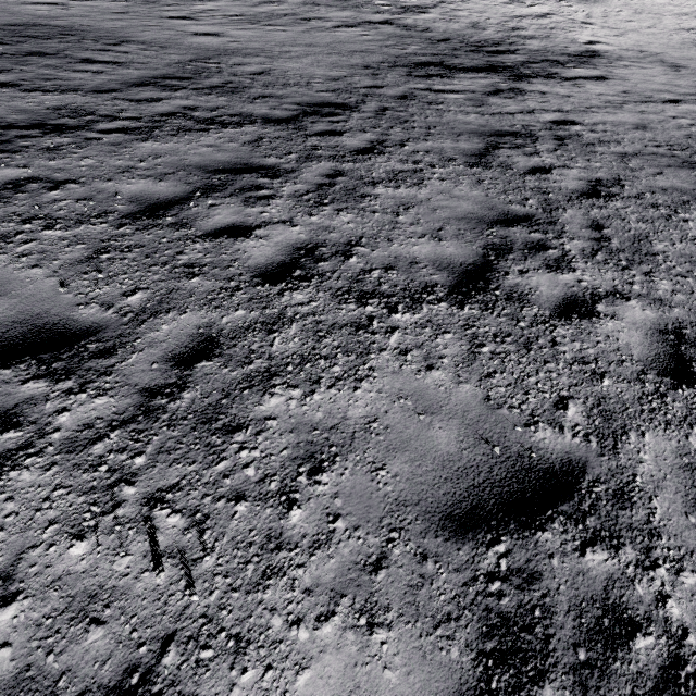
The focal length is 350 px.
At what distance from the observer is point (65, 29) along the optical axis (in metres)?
11.5

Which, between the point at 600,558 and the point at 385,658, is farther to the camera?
the point at 600,558

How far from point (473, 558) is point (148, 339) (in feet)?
9.87

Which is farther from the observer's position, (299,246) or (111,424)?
(299,246)

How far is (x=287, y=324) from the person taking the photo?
332cm

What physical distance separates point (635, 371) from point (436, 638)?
2.98 meters

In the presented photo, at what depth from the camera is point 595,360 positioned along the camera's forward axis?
334 cm

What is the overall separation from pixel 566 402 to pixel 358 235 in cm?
302

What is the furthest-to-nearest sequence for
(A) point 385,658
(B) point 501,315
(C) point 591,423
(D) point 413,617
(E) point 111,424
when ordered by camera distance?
(B) point 501,315, (C) point 591,423, (E) point 111,424, (D) point 413,617, (A) point 385,658

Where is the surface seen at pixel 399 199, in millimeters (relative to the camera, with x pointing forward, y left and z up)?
(5316, -789, 2268)

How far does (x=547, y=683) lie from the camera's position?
5.85 feet

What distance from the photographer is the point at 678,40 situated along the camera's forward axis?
19906 mm

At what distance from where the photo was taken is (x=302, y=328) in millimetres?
3293

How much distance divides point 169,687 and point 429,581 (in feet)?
4.60

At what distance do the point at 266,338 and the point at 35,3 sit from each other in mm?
20969

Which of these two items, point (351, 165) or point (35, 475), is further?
point (351, 165)

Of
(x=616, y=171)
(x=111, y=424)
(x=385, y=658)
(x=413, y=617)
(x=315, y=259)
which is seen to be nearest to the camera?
(x=385, y=658)

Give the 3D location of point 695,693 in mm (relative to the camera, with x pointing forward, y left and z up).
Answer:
(1805, -1802, -1791)

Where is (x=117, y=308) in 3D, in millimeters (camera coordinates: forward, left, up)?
(3281, 2169, 374)

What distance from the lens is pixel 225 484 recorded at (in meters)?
2.29

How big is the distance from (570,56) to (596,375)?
18715mm

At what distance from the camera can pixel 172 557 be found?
2.01 meters

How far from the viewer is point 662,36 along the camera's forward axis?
20297 mm
